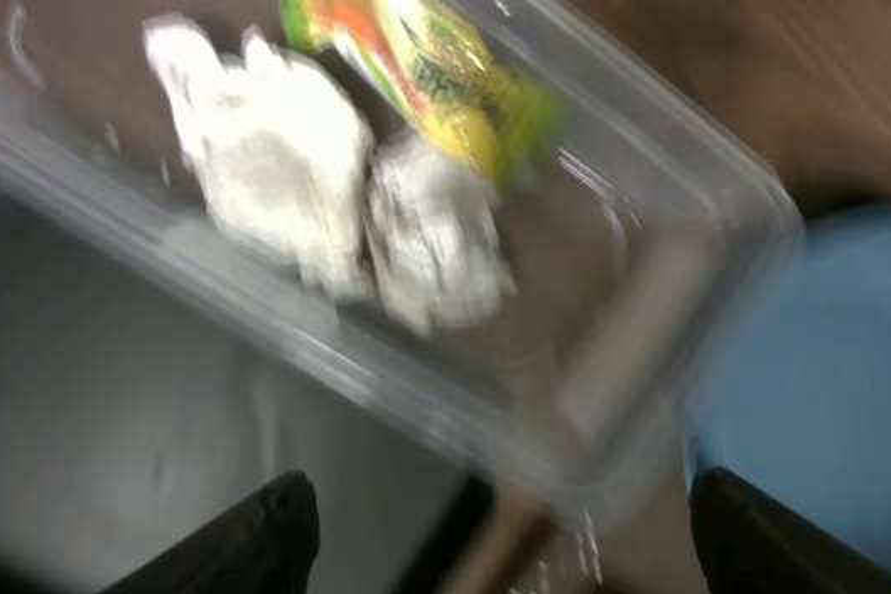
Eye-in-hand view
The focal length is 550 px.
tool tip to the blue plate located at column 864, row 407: 29.9 cm
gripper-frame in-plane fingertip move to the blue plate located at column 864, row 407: 20.7 cm right and 11.6 cm down
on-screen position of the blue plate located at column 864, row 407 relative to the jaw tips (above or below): above
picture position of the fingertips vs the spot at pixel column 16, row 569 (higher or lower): higher
